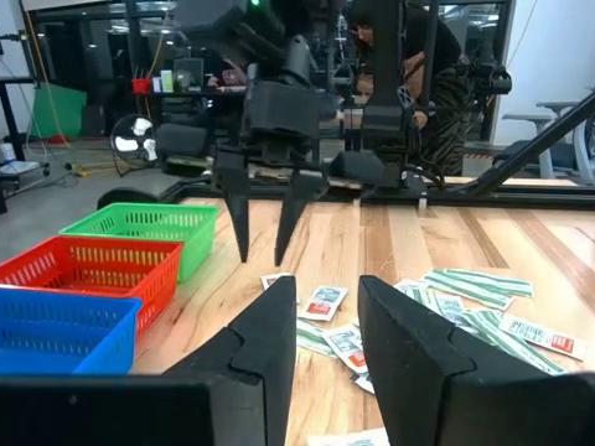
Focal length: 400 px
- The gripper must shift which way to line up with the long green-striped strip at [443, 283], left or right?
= right
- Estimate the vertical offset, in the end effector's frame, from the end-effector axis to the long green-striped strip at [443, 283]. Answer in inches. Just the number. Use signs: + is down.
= 5.9
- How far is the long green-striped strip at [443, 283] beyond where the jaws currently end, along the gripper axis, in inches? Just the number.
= 11.4
